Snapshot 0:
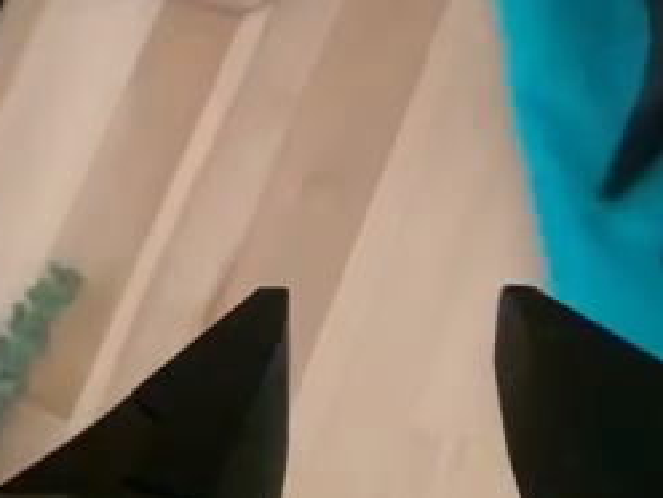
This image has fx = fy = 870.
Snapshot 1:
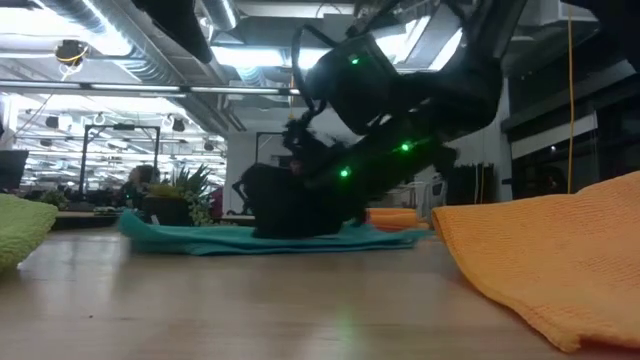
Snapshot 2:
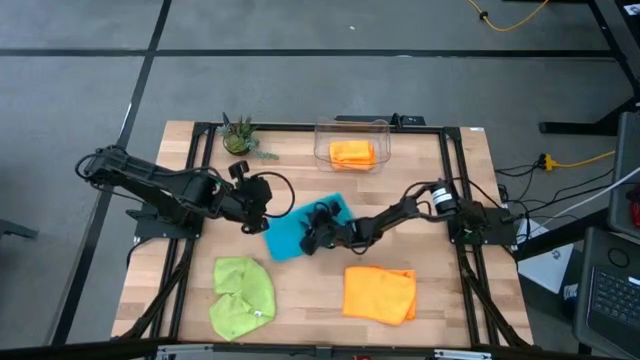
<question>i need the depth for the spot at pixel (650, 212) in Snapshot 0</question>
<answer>321 mm</answer>
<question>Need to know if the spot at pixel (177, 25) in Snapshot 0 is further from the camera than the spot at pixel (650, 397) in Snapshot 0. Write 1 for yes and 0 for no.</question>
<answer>1</answer>
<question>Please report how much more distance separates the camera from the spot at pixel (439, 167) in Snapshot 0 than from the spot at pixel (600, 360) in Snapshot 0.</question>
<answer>268 mm</answer>
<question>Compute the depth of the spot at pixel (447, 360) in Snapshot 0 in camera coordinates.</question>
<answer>332 mm</answer>
